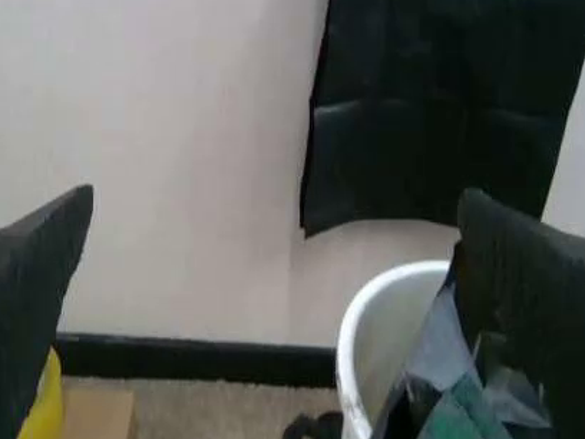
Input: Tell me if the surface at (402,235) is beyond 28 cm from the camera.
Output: yep
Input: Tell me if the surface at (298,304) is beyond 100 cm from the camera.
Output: nope
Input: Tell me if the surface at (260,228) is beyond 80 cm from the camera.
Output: nope
